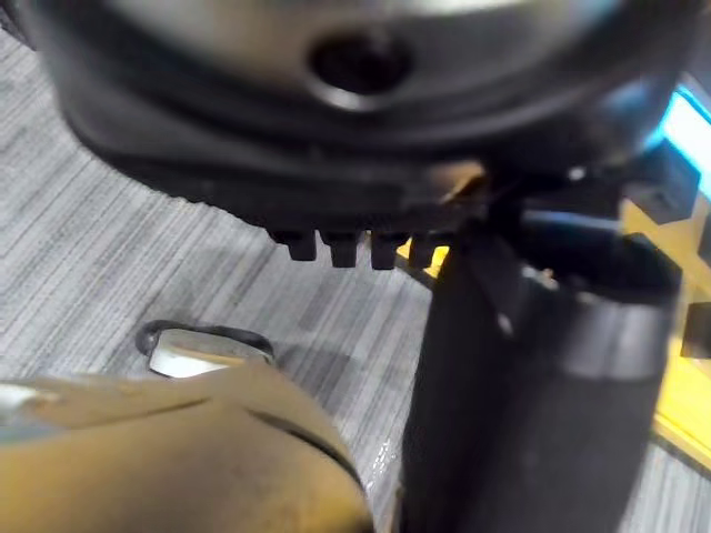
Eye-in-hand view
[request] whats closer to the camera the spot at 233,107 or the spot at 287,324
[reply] the spot at 233,107
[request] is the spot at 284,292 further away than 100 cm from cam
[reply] no
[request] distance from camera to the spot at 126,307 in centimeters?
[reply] 50.7 cm
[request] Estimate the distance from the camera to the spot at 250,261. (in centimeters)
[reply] 56.6 cm
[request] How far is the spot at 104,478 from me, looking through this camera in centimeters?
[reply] 9.4 cm
